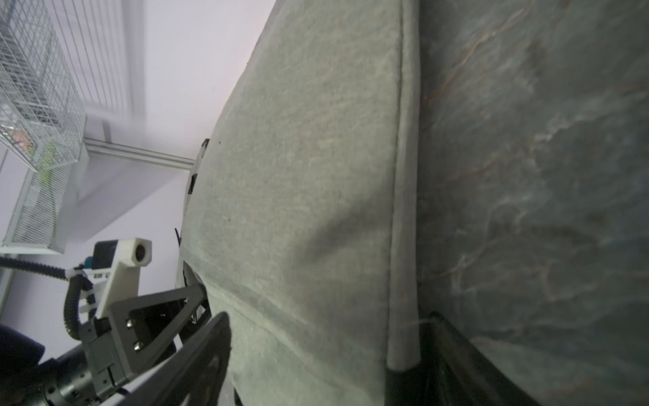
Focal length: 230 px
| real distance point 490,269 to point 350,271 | 4.9 centimetres |
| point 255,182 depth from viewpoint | 14.6 centimetres |
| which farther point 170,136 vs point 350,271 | point 170,136 |
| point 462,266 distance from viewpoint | 8.7 centimetres |
